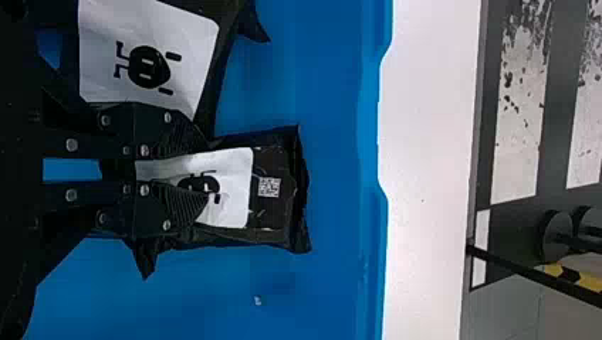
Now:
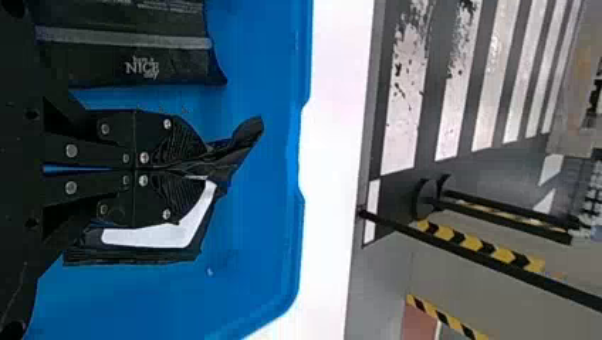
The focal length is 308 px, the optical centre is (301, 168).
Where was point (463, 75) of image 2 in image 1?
[601, 81]
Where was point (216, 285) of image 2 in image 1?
[263, 323]
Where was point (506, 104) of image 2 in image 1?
out of view
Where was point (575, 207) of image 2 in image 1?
out of view
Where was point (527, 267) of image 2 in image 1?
out of view
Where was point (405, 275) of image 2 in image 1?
[532, 334]
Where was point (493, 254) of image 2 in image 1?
out of view
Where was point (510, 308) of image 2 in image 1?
out of view
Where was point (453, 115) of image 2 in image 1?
[590, 132]
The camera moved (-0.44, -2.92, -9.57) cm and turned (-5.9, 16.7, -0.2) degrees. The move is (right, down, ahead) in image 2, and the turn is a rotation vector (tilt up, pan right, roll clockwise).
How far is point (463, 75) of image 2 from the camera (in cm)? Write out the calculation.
Match in image 1: (601, 81)
Lens distortion: small
Without the rotation = (601, 81) rotated by (5.9, -16.7, 0.2) degrees = (468, 67)
Shift in y = 67 - 75 = -8 px, too small to triangulate
Depth ≈ 238.2 cm
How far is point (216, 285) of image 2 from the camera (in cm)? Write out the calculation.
Match in image 1: (263, 323)
Lens distortion: small
Without the rotation = (263, 323) rotated by (5.9, -16.7, 0.2) degrees = (169, 295)
Shift in x = 169 - 216 = -47 px
Pixels from centre = 169 - 301 = -132 px
Depth = (focal length * move right - pixels from centre * move ahead) / shift = (308 * (-0.44) - (-132) * (-9.57)) / (-47) = (-135.52 - 1263.24) / (-47) = -1398.76 / (-47) = 29.8 cm
